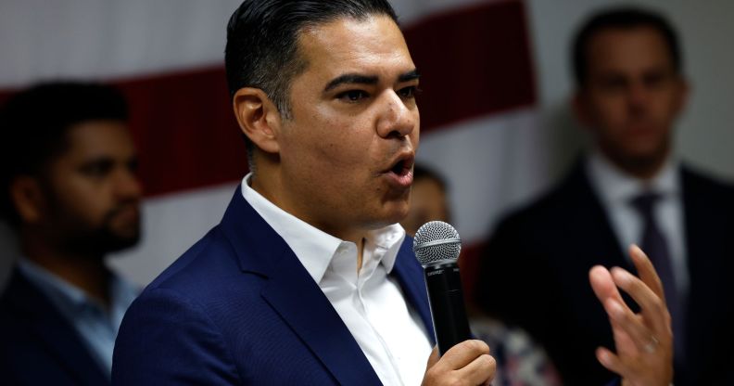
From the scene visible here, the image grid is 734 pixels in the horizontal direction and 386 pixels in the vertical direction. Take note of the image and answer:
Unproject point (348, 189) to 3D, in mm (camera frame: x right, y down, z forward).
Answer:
(-28, -5, 3037)

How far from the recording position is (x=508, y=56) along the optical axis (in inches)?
277

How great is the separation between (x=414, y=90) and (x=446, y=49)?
3.63m

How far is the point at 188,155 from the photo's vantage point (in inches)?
230

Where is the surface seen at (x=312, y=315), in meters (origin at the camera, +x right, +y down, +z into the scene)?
(-0.08, 0.17, 2.98)

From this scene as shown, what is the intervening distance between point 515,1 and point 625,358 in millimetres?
3789

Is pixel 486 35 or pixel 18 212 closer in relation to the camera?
pixel 18 212

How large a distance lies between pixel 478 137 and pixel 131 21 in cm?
167

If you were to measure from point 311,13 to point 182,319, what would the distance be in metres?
0.53

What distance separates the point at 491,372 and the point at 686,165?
173 inches

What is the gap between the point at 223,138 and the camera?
19.3 ft

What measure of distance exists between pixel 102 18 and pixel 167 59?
0.29 metres

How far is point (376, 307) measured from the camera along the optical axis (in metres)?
3.26

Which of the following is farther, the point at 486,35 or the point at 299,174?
the point at 486,35

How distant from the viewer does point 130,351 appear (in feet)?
9.34

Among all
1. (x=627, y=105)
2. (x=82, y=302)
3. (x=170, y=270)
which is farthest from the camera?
(x=627, y=105)

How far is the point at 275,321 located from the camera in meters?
2.93

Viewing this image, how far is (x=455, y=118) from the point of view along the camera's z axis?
6875 mm

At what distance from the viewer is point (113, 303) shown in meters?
5.21

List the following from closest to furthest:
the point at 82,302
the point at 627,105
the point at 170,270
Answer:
the point at 170,270, the point at 82,302, the point at 627,105

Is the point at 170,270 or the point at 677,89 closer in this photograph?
the point at 170,270

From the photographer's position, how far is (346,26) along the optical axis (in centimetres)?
304

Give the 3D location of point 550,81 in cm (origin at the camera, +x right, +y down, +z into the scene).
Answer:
(64, -39, 728)
